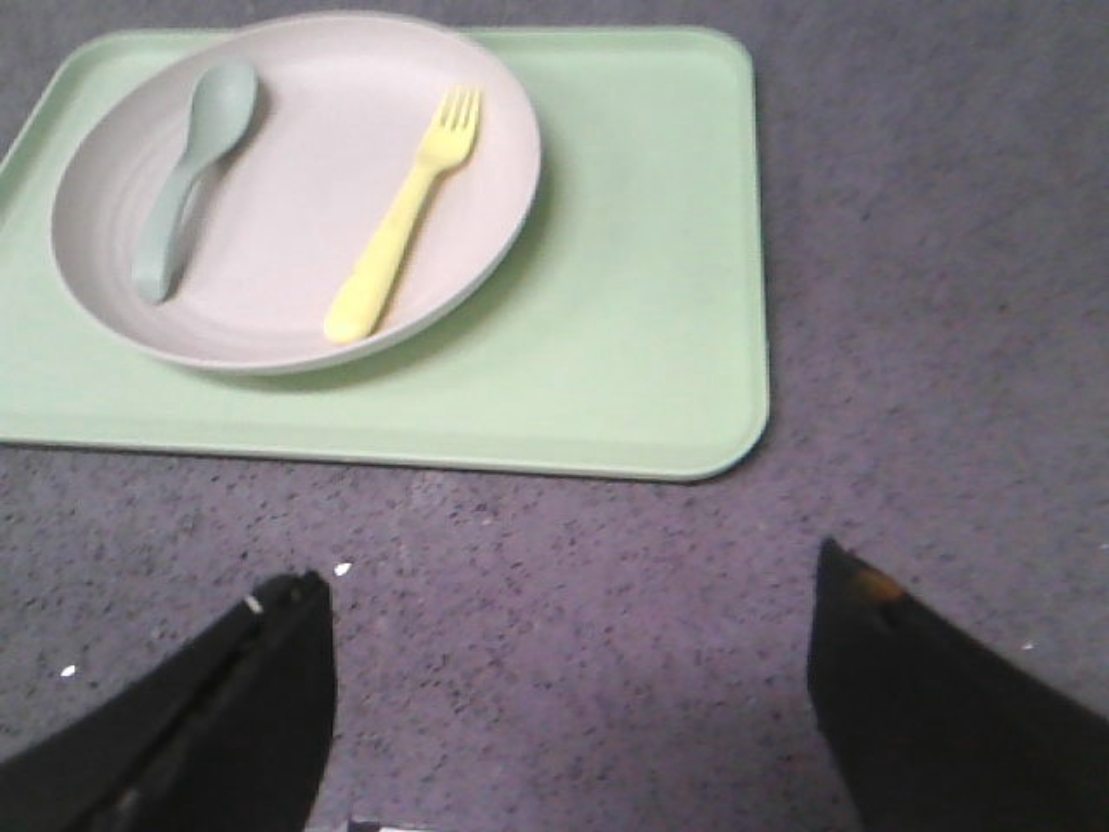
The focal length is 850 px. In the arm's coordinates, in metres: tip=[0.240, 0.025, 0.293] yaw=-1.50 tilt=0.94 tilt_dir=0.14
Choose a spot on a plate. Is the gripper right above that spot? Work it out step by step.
Plate: at (283, 221)
Going straight down, the gripper lands at: (630, 816)
Error right in the picture ≈ -0.148 m
Error up in the picture ≈ 0.259 m
Picture right, in the arm's axes = (cos(yaw), sin(yaw)) = (cos(-1.50), sin(-1.50)) = (0.071, -0.997)
Picture up, in the arm's axes = (-sin(yaw), cos(yaw)) = (0.997, 0.071)
Move = error right × picture right + error up × picture up = -0.148 × (0.071, -0.997) + 0.259 × (0.997, 0.071) = (0.248, 0.166) m
New position = tip + move = (0.240, 0.025) + (0.248, 0.166) = (0.488, 0.191) m
Distance to move = √(0.248² + 0.166²) = 0.298 m
Lined up (within 0.02 m)? 0.298 ≥ 0.02, so no
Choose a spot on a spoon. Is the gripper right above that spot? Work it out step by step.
Spoon: at (226, 94)
Going straight down, the gripper lands at: (630, 816)
Error right in the picture ≈ -0.182 m
Error up in the picture ≈ 0.333 m
Picture right, in the arm's axes = (cos(yaw), sin(yaw)) = (cos(-1.50), sin(-1.50)) = (0.071, -0.997)
Picture up, in the arm's axes = (-sin(yaw), cos(yaw)) = (0.997, 0.071)
Move = error right × picture right + error up × picture up = -0.182 × (0.071, -0.997) + 0.333 × (0.997, 0.071) = (0.319, 0.205) m
New position = tip + move = (0.240, 0.025) + (0.319, 0.205) = (0.559, 0.230) m
Distance to move = √(0.319² + 0.205²) = 0.379 m
Lined up (within 0.02 m)? 0.379 ≥ 0.02, so no
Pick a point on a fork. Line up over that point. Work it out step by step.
Fork: at (444, 148)
Going straight down, the gripper lands at: (630, 816)
Error right in the picture ≈ -0.071 m
Error up in the picture ≈ 0.297 m
Picture right, in the arm's axes = (cos(yaw), sin(yaw)) = (cos(-1.50), sin(-1.50)) = (0.071, -0.997)
Picture up, in the arm's axes = (-sin(yaw), cos(yaw)) = (0.997, 0.071)
Move = error right × picture right + error up × picture up = -0.071 × (0.071, -0.997) + 0.297 × (0.997, 0.071) = (0.291, 0.092) m
New position = tip + move = (0.240, 0.025) + (0.291, 0.092) = (0.531, 0.117) m
Distance to move = √(0.291² + 0.092²) = 0.305 m
Lined up before moving (within 0.02 m)? 0.305 ≥ 0.02, so no
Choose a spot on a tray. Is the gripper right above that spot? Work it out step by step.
Tray: at (607, 356)
Going straight down, the gripper lands at: (630, 816)
Error right in the picture ≈ 0.002 m
Error up in the picture ≈ 0.171 m
Picture right, in the arm's axes = (cos(yaw), sin(yaw)) = (cos(-1.50), sin(-1.50)) = (0.071, -0.997)
Picture up, in the arm's axes = (-sin(yaw), cos(yaw)) = (0.997, 0.071)
Move = error right × picture right + error up × picture up = 0.002 × (0.071, -0.997) + 0.171 × (0.997, 0.071) = (0.171, 0.010) m
New position = tip + move = (0.240, 0.025) + (0.171, 0.010) = (0.411, 0.035) m
Distance to move = √(0.171² + 0.010²) = 0.171 m
Lined up (within 0.02 m)? 0.171 ≥ 0.02, so no
